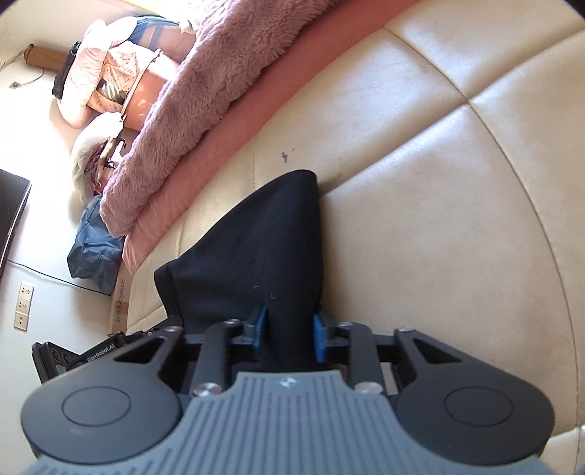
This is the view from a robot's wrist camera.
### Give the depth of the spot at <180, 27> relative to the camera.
Depth: 1.454 m.

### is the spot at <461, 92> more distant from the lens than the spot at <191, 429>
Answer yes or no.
yes

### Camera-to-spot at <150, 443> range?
Close to 0.037 m.

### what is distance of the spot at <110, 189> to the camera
It's about 0.548 m away.

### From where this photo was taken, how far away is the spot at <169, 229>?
Estimated at 0.515 m.

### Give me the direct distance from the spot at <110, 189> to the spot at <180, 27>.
Somewhere around 1.808 m.

